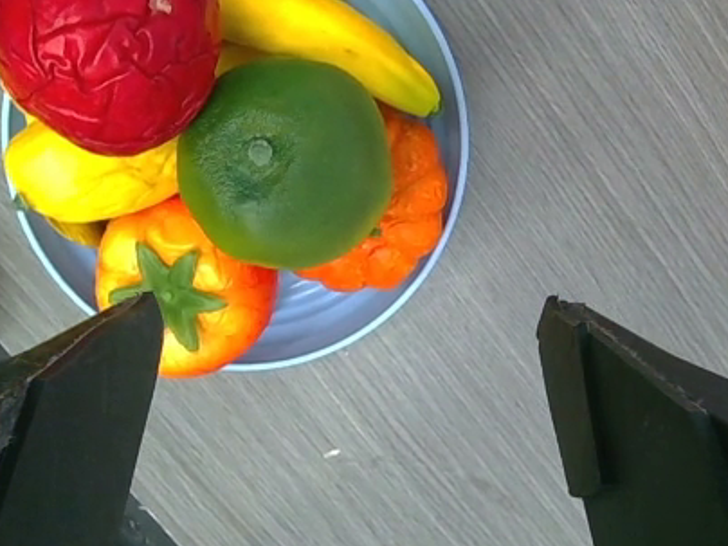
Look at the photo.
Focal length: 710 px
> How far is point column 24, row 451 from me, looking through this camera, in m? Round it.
Roughly 0.09 m.
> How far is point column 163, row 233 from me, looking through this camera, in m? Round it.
Roughly 0.27 m.
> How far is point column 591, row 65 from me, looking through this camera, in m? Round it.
Roughly 0.32 m.
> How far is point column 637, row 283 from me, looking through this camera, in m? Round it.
Roughly 0.35 m.
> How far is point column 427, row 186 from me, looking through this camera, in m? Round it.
Roughly 0.28 m.
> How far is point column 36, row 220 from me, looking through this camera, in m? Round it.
Roughly 0.31 m.
